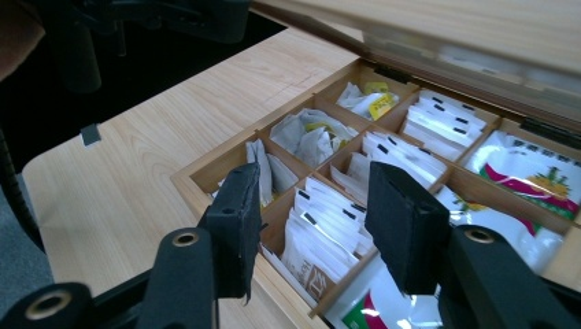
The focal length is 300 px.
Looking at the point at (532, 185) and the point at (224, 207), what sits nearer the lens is the point at (224, 207).
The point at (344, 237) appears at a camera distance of 0.182 m.
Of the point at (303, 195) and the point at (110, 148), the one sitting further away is the point at (110, 148).
